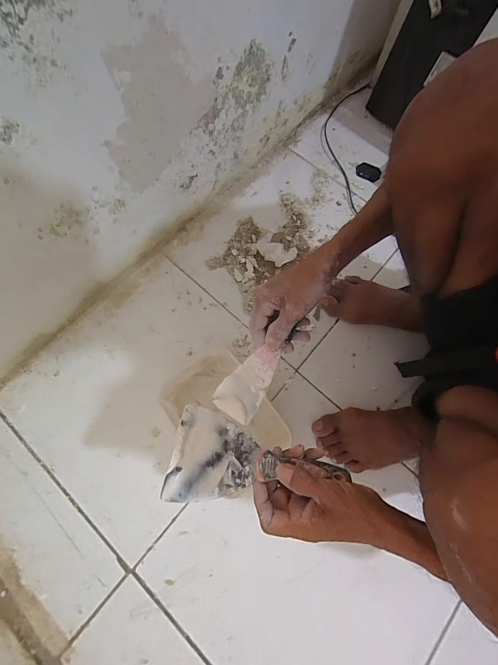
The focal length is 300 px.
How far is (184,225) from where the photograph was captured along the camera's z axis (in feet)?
2.071

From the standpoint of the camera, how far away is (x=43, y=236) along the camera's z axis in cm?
40.4

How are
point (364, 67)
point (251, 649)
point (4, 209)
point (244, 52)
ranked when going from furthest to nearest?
point (364, 67), point (251, 649), point (244, 52), point (4, 209)

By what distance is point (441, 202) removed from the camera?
9.23 inches

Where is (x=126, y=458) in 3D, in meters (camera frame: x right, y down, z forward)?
(-0.206, 0.205, 0.532)

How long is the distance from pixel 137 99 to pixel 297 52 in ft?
1.133

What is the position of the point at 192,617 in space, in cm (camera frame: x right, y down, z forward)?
(-8.3, 41.1, 48.5)

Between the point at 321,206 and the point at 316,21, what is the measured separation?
1.064 feet

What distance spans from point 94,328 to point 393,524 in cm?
55.0

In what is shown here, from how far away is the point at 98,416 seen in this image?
545 mm

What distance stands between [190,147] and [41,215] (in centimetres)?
26.0

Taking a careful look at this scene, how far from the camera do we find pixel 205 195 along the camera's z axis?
2.024 ft

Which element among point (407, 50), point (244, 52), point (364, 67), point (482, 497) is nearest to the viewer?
point (482, 497)

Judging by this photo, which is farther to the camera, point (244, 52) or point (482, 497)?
point (244, 52)

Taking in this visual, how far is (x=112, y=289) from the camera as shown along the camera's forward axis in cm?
60.2

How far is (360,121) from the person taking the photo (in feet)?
2.280

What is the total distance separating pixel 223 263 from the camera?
0.609 m

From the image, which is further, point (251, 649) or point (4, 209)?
point (251, 649)

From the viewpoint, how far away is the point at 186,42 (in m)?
0.348

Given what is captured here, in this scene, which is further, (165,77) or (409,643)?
(409,643)

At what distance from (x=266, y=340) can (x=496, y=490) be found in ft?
0.827

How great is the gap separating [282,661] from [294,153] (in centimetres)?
92.4

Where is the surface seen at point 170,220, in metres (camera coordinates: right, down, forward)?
(-0.159, -0.234, 0.586)
